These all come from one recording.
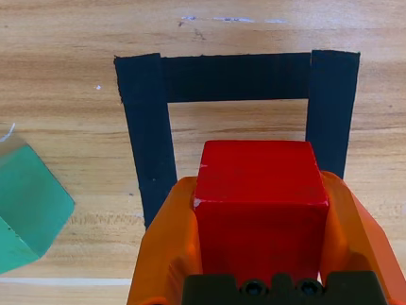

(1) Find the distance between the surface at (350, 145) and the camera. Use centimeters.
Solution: 17
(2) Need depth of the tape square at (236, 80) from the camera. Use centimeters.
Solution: 16
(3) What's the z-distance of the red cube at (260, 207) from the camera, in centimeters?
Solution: 12
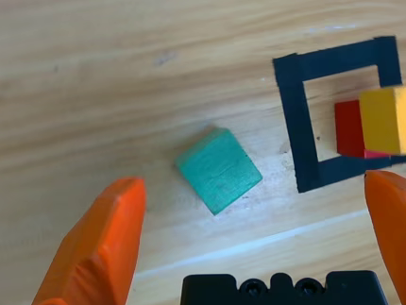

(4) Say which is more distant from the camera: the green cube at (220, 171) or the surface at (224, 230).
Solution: surface at (224, 230)
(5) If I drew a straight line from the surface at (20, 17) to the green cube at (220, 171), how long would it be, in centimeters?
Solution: 16
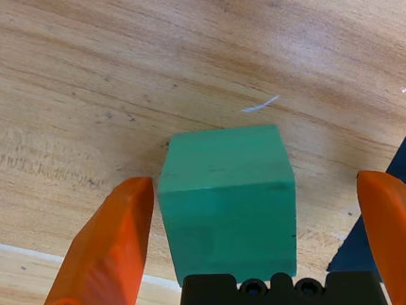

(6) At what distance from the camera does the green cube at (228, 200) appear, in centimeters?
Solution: 11
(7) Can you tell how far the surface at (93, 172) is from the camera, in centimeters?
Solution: 15
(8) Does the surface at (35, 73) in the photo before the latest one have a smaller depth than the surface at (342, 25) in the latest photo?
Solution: no
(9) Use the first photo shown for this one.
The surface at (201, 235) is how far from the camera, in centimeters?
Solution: 13
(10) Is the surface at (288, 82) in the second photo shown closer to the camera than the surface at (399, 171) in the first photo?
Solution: no
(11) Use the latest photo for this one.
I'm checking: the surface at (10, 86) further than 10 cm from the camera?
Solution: yes
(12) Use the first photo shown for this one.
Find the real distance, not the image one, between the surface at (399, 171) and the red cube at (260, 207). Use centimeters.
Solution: 9
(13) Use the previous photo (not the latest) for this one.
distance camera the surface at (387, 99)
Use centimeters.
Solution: 21
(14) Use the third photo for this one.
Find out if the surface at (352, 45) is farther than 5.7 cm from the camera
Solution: yes
